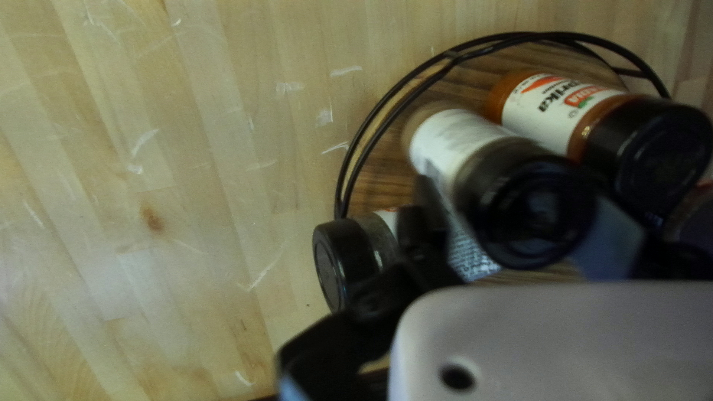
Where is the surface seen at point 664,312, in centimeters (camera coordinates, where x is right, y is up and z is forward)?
(5.9, -2.2, 7.3)

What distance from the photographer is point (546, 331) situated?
0.230 feet

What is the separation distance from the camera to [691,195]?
19.5 cm

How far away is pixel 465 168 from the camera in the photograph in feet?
0.506

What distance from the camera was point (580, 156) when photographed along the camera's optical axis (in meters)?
0.164

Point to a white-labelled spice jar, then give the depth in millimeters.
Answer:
(452, 142), 173 millimeters

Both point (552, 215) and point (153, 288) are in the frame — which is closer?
point (552, 215)

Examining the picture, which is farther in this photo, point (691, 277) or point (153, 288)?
point (153, 288)

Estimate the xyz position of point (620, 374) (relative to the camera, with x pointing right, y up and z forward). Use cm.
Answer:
(4.3, -2.9, 6.3)

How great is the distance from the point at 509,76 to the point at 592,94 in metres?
0.064

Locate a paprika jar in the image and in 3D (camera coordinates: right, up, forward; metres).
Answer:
(549,112), at (0.094, 0.039, 0.185)

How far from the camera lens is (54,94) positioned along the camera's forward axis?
227 mm

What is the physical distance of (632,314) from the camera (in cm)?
7.3

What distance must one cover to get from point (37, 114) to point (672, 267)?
0.308 metres

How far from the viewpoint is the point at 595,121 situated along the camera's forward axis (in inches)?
6.34

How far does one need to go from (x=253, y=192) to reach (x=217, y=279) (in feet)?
0.259

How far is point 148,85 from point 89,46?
35 mm

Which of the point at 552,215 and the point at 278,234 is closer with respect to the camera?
the point at 552,215

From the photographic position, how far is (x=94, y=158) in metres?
0.246
